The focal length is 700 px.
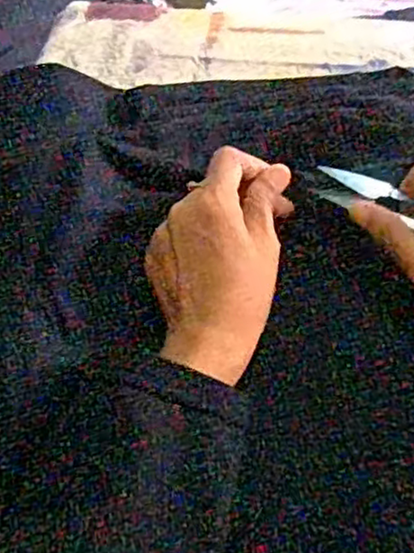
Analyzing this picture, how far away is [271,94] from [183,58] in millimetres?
121

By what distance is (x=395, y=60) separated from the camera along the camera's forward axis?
536 millimetres

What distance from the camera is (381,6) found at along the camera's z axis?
4.177ft

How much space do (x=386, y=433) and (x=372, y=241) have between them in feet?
0.350

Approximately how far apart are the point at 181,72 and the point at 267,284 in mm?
242

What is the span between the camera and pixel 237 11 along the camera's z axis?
1.219 meters

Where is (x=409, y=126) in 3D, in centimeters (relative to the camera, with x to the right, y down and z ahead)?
(13.2, -9.8, 45.0)

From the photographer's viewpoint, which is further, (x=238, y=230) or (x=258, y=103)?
(x=258, y=103)

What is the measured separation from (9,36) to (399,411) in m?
0.740

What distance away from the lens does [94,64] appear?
0.565 metres

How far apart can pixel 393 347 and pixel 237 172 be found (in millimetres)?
133

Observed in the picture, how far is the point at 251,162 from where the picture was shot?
1.368 ft

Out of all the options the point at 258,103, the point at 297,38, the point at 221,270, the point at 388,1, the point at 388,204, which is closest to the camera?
the point at 221,270

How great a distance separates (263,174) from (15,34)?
24.61 inches

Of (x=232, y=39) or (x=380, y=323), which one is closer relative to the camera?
(x=380, y=323)

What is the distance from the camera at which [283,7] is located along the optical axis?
1.281 metres

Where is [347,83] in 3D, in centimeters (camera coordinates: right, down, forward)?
(9.9, -13.5, 48.1)

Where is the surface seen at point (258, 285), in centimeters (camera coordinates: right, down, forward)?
(2.8, 0.4, 38.3)

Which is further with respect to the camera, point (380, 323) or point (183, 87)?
point (183, 87)

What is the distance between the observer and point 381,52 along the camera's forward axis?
541 millimetres

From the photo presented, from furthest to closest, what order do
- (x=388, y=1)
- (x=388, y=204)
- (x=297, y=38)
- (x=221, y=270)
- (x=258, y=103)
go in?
1. (x=388, y=1)
2. (x=297, y=38)
3. (x=258, y=103)
4. (x=388, y=204)
5. (x=221, y=270)

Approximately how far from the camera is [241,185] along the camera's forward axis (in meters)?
0.408

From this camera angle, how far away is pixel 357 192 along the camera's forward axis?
1.381 feet
